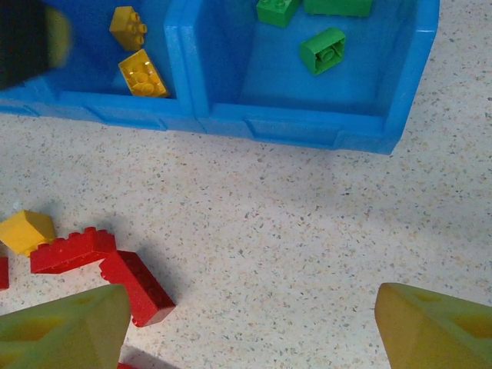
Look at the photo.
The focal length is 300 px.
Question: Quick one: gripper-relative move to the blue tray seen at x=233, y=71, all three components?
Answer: left by 1.5 cm, up by 4.7 cm, forward by 22.0 cm

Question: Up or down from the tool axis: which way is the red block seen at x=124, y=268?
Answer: down

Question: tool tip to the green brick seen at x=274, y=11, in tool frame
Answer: right by 2.4 cm, up by 9.7 cm, forward by 27.5 cm

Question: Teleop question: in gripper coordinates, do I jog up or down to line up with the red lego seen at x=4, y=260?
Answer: down

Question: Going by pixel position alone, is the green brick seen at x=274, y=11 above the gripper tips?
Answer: yes

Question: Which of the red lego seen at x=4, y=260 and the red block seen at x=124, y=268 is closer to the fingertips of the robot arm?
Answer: the red block

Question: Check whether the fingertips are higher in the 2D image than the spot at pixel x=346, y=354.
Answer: yes

